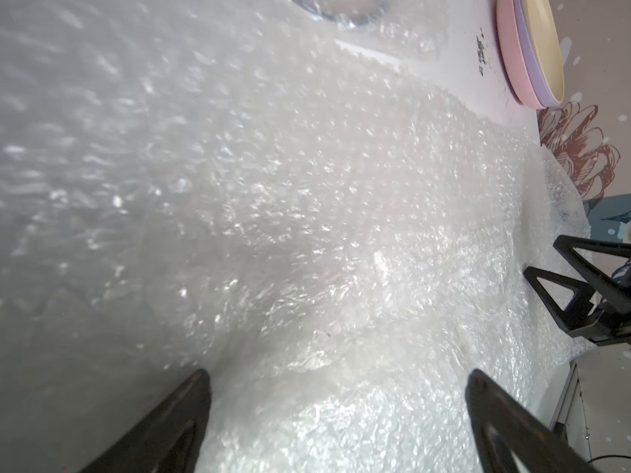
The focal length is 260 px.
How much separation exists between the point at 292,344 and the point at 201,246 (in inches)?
2.19

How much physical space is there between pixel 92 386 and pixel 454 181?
10.09 inches

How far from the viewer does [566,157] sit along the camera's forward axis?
1.647ft

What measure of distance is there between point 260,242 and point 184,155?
0.136 ft

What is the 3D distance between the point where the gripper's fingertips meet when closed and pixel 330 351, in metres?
0.04

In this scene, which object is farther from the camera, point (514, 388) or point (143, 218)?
point (514, 388)

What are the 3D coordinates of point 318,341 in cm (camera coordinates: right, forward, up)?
(0.2, 12.9, -4.7)

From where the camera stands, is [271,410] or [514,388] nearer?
[271,410]

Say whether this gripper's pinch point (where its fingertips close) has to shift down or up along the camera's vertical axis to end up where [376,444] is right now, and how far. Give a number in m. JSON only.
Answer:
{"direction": "down", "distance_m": 0.059}

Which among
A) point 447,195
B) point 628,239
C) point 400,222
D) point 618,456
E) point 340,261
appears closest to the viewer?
point 340,261

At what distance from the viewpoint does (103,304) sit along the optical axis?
0.09 metres

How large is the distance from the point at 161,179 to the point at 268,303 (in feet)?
0.20

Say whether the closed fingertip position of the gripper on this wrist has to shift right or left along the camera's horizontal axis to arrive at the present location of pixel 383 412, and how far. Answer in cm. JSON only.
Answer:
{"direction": "right", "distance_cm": 3.2}

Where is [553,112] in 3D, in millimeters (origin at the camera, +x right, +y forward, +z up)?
(501, 515, 244)

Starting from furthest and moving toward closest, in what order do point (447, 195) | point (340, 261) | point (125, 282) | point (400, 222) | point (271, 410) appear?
point (447, 195), point (400, 222), point (340, 261), point (271, 410), point (125, 282)

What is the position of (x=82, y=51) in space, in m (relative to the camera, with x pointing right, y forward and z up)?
(-0.071, 0.086, 0.053)

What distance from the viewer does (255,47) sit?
121 millimetres

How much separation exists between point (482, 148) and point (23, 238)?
1.156ft

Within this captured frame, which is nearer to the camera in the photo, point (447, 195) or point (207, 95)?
point (207, 95)

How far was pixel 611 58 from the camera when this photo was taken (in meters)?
0.44

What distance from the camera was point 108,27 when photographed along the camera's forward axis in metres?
0.09

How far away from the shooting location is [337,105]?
0.15 meters

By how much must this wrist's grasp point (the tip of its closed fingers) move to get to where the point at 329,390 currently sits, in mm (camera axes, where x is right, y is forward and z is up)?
(0, 35, -22)

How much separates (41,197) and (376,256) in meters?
0.14

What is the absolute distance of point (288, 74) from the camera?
0.428 feet

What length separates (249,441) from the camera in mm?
107

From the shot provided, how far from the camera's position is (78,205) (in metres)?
0.08
